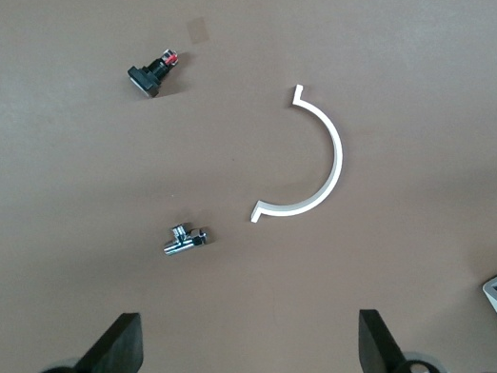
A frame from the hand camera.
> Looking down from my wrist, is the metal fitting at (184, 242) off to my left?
yes
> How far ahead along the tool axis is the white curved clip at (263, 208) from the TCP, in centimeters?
Roughly 34.3 centimeters ahead of the tips.
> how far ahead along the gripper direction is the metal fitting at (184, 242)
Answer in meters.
0.350 meters from the fingertips.
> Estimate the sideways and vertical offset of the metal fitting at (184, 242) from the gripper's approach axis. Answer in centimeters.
Move 11.8 centimeters to the left and 5.6 centimeters down.
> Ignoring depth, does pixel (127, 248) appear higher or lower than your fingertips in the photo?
Pixel (127, 248) is higher in the photo.
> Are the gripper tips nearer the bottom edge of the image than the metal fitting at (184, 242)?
Yes.
